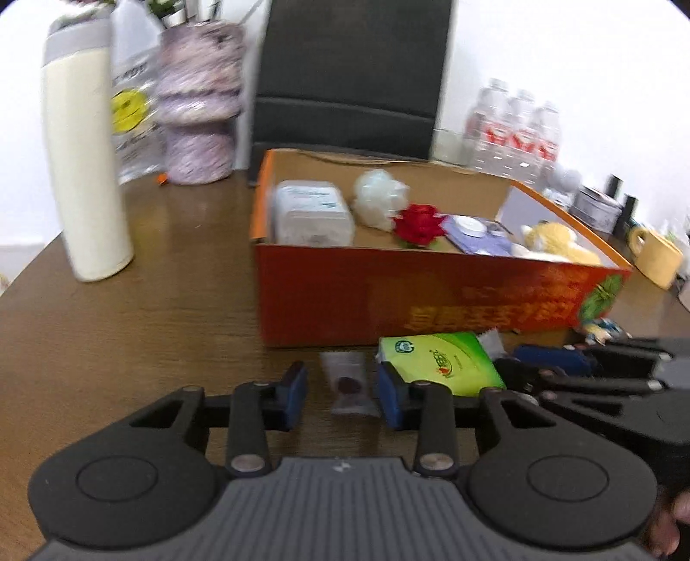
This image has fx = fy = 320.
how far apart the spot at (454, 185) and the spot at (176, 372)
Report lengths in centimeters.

36.3 cm

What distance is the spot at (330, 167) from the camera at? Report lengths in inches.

13.4 in

